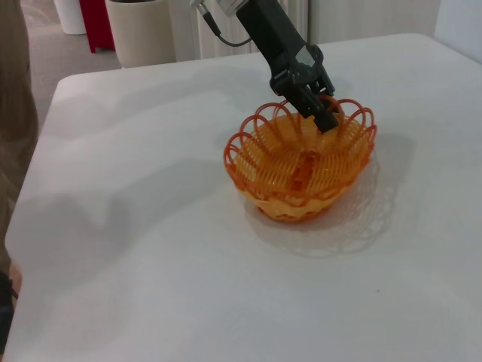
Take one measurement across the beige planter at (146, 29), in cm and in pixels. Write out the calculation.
Real span ≈ 27.0 cm
Edges: (113, 34), (171, 26)
Span in pixels = √((171 - 113)² + (34 - 26)²) = 59 px
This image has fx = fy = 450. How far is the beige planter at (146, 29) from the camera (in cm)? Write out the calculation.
Depth = focal length · real span / span in pixels = 450 · 27.0 / 59 = 205.9 cm
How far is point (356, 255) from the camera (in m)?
0.342
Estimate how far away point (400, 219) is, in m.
0.372
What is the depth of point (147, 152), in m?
0.486
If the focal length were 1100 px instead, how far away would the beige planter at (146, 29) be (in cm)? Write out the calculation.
Depth = focal length · real span / span in pixels = 1100 · 27.0 / 59 = 503.4 cm
